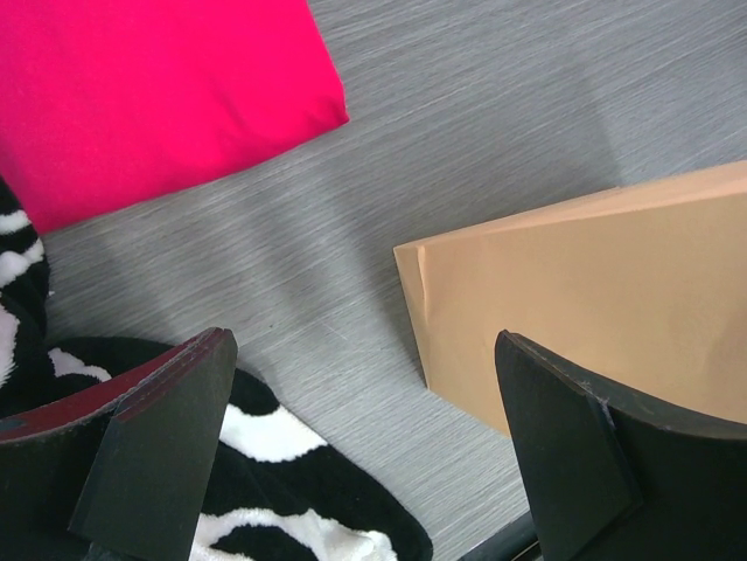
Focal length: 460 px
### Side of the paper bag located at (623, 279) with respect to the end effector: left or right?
Right, I think.

